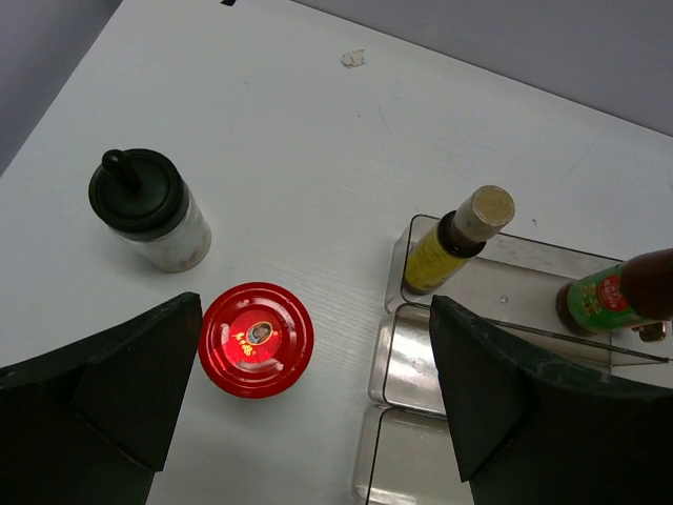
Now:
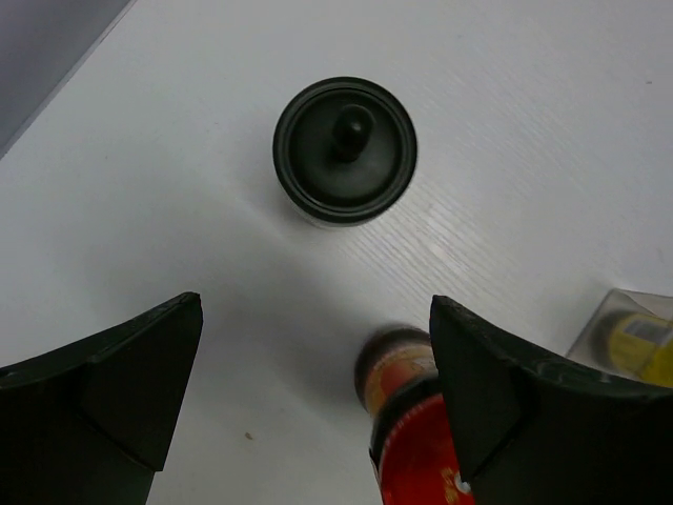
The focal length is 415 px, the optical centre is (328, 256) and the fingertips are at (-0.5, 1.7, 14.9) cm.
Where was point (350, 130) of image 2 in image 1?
[114, 162]
